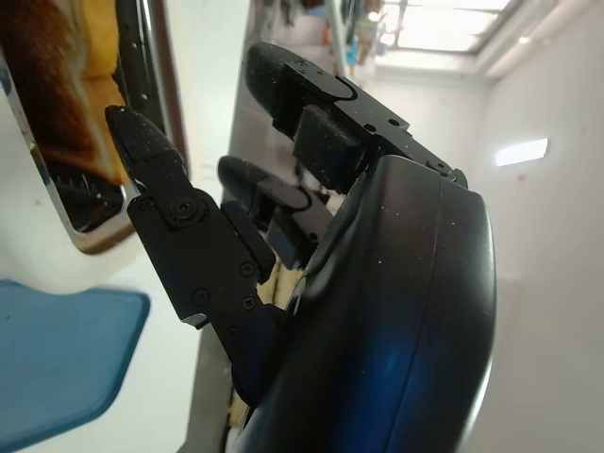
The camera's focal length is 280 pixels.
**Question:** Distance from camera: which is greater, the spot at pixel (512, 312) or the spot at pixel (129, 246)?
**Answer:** That's the spot at pixel (512, 312).

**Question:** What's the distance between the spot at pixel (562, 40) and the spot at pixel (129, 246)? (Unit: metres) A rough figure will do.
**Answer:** Around 4.2m, point to point.

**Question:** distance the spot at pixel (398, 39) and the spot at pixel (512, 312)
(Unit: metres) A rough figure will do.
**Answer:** Looks like 3.5m.

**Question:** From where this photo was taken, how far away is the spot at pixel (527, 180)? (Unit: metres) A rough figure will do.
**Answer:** I'd say 3.0m.

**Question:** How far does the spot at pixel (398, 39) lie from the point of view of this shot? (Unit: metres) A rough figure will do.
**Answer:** The spot at pixel (398, 39) sits about 3.6m away.

